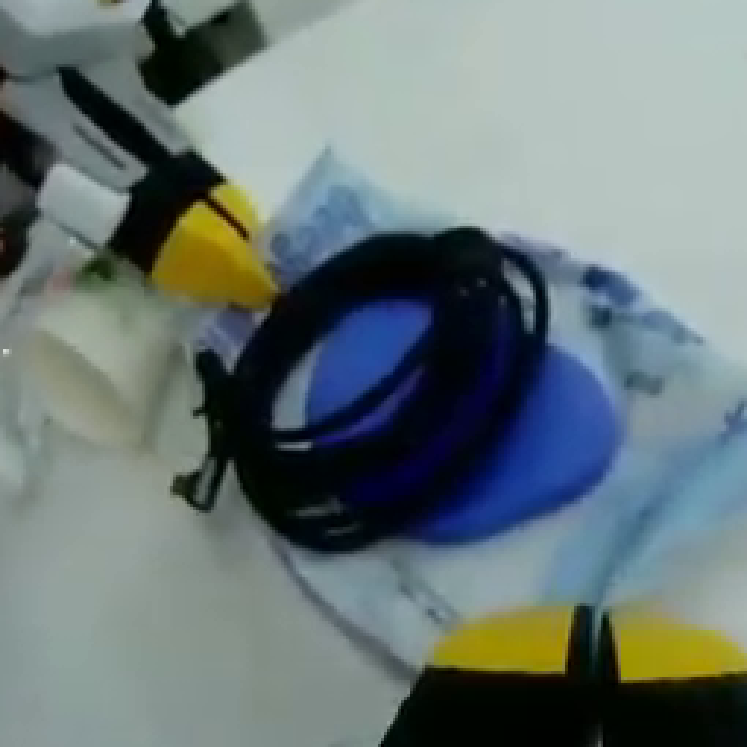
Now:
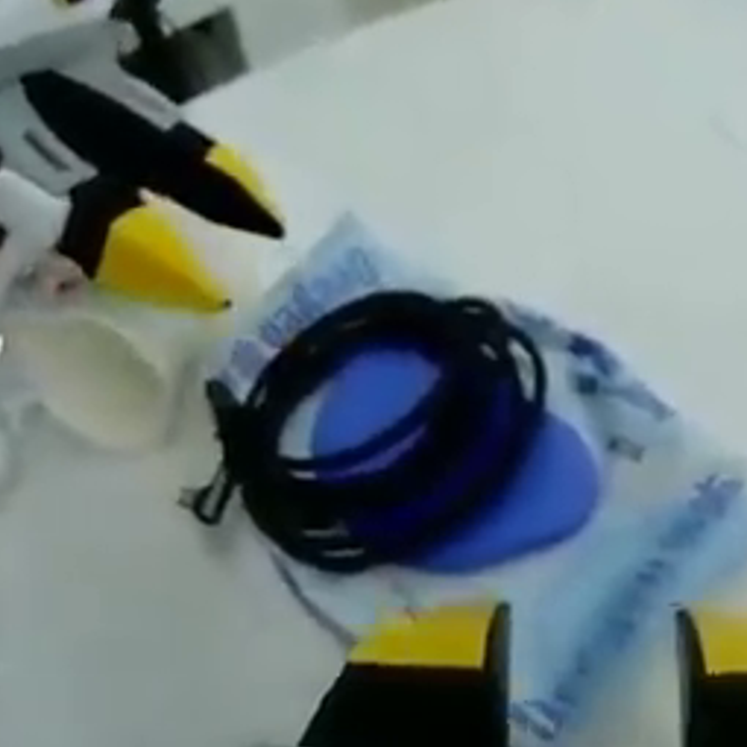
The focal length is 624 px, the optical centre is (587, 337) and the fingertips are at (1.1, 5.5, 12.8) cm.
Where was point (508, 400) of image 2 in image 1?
[508, 340]
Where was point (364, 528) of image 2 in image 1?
[358, 500]
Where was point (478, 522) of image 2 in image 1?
[480, 481]
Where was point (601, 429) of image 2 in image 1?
[617, 364]
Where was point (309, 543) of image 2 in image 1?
[304, 522]
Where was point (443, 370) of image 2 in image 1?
[434, 313]
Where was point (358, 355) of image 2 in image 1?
[350, 310]
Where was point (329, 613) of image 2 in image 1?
[325, 596]
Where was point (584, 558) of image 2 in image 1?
[602, 511]
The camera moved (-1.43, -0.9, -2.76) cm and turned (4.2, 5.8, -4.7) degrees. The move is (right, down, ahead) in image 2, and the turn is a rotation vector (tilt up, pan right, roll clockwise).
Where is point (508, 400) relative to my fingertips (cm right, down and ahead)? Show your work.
In image 1: (508, 340)
Lens distortion: small
Corrected for the turn = (508, 340) rotated by (-4.2, -5.8, 4.7) degrees = (441, 377)
Shift in x = 441 − 508 = -67 px
Pixels from centre = 441 − 587 = -146 px
Depth = (focal length × move right − pixels from centre × move ahead) ÷ shift = (624 × (-1.43) − (-146) × (-2.76)) ÷ (-67) = (-892.32 − 402.96) ÷ (-67) = -1295.28 ÷ (-67) = 19.3 cm
Right of the camera = (x − centre x) × depth ÷ focal length = (508 − 587) × 19.3 ÷ 624 = -2.4 cm
Down from the camera = (y − centre y) × depth ÷ focal length = (400 − 337) × 19.3 ÷ 624 = 1.9 cm
From the fingertips = (right, down, depth) − fingertips = (-2.4, 1.9, 19.3) − (1.1, 5.5, 12.8) = (-3.5, -3.6, 6.5) cm
If I closed now, would that point be between the fingertips? no
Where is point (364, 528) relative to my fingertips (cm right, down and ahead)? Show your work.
In image 1: (358, 500)
Lens distortion: large, but it mostly cancels out here
Corrected for the turn = (358, 500) rotated by (-4.2, -5.8, 4.7) degrees = (262, 535)
Shift in x = 262 − 364 = -102 px
Pixels from centre = 262 − 587 = -325 px
Depth = (focal length × move right − pixels from centre × move ahead) ÷ shift = (624 × (-1.43) − (-325) × (-2.76)) ÷ (-102) = (-892.32 − 897) ÷ (-102) = -1789.32 ÷ (-102) = 17.5 cm
Right of the camera ≈ -6.8 cm
Down from the camera ≈ 5.8 cm
From the fingertips = (right, down, depth) − fingertips = (-6.8, 5.8, 17.5) − (1.1, 5.5, 12.8) = (-7.9, 0.3, 4.7) cm
If I closed now, would that point be between the fingertips? no
